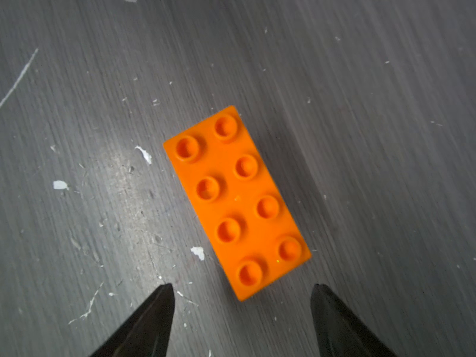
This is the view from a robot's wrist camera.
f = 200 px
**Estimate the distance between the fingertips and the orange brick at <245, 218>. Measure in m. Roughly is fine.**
~0.04 m

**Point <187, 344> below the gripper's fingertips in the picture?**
yes

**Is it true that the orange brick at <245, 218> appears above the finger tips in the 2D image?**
yes

